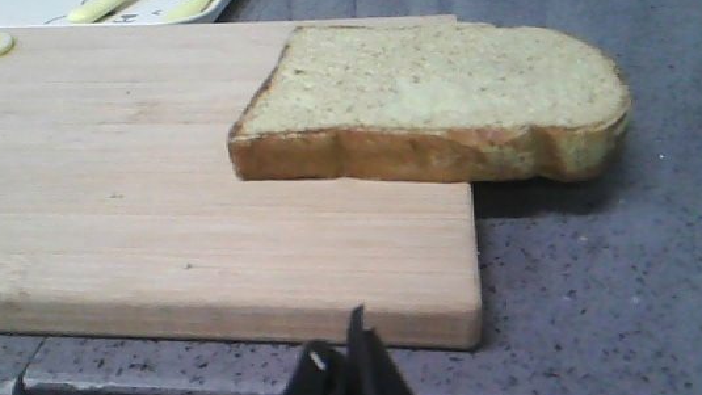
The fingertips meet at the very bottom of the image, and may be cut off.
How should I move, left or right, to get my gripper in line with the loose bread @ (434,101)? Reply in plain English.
Right.
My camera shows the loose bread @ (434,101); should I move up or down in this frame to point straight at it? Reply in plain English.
Go up to aim at the loose bread @ (434,101).
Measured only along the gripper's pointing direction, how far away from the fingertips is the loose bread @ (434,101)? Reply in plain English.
It's 14.2 centimetres.
